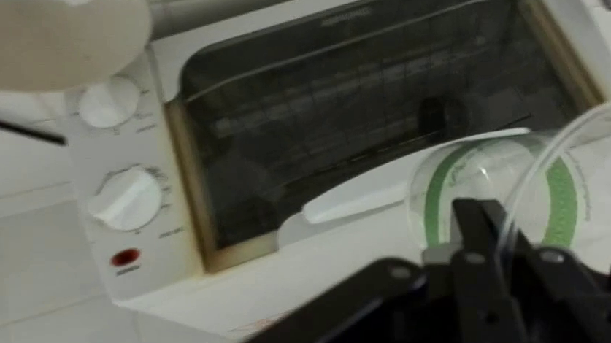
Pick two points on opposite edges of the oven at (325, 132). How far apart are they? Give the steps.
True size ≈ 35.8 cm
Opposite edges: (88, 235), (591, 18)
Size in pixels = sqrt((591 - 88)^2 + (235 - 18)^2) = 548 px
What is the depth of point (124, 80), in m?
0.360
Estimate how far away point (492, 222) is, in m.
0.149
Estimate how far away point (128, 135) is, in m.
0.350
